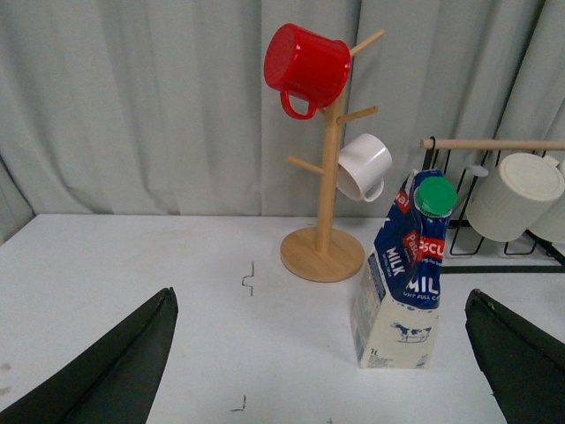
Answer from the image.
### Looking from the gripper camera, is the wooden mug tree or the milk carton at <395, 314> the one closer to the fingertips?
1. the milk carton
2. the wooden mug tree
1.

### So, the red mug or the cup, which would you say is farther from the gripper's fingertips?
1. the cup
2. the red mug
1.

